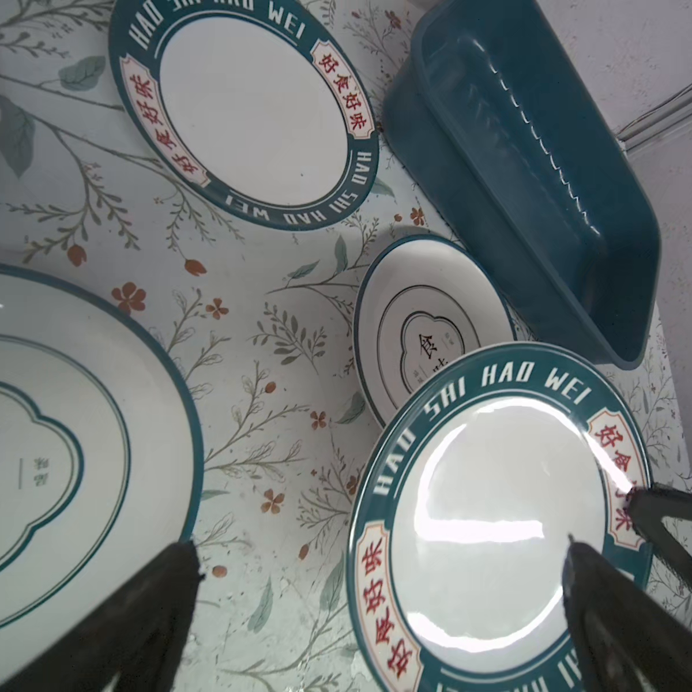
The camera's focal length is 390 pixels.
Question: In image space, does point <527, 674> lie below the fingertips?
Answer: yes

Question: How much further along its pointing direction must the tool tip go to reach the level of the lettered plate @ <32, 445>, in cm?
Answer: roughly 8.2 cm

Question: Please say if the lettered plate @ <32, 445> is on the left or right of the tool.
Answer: left

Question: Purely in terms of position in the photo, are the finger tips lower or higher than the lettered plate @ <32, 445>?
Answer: lower

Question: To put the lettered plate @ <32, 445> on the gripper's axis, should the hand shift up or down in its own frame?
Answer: down

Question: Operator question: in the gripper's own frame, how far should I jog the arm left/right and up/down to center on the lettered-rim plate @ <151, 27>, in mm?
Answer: left by 134 mm / up by 144 mm

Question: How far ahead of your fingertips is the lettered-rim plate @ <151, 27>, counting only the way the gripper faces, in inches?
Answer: roughly 9.2 in

